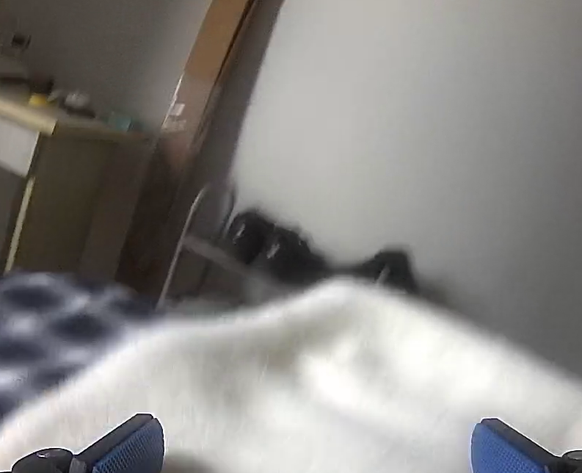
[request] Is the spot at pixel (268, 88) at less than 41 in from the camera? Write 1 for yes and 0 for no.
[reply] 0
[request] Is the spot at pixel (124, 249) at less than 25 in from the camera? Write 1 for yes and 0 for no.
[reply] 0
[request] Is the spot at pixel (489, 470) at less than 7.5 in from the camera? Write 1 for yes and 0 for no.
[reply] 1
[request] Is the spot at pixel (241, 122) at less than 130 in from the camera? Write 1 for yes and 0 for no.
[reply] 1
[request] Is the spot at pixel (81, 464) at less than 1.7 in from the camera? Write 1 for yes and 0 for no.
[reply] 0
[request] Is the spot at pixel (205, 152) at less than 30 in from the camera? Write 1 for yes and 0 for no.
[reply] 0
